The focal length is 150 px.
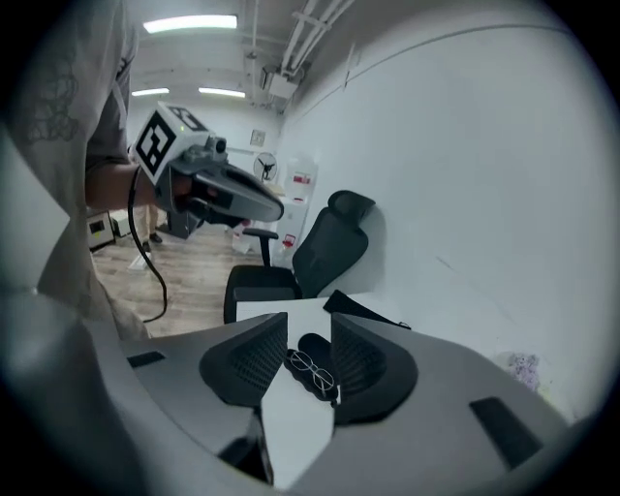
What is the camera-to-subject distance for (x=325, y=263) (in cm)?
75.9

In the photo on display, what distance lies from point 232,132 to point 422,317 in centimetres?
572.7

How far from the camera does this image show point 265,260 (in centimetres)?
104.5

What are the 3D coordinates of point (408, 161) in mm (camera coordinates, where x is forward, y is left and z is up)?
(499, -409, 348)

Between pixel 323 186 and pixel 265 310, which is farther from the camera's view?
pixel 323 186

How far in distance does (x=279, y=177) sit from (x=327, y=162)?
219.9 centimetres

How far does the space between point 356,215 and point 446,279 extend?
44.0 cm

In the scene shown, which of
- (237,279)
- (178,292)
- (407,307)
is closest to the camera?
(407,307)

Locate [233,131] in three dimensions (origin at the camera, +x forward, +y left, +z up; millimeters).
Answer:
(3607, 2416, 3553)

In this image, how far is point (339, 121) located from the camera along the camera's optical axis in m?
0.976

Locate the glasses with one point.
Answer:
(313, 368)

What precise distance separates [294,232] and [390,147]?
1115mm

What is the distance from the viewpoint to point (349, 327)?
79 mm

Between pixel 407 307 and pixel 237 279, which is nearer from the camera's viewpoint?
pixel 407 307

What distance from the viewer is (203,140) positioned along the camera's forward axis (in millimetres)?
133

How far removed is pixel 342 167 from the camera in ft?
3.106

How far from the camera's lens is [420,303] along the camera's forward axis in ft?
1.433

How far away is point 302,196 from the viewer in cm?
140.5
